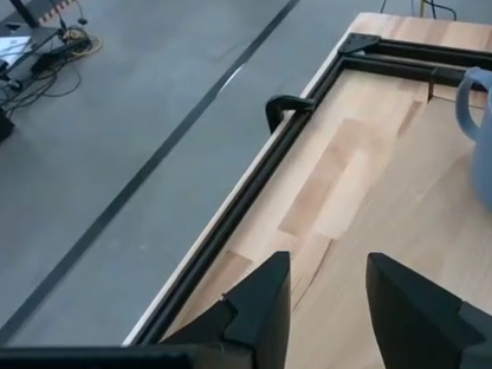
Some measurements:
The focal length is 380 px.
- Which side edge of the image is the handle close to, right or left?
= right
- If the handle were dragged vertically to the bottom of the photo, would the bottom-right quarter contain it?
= yes
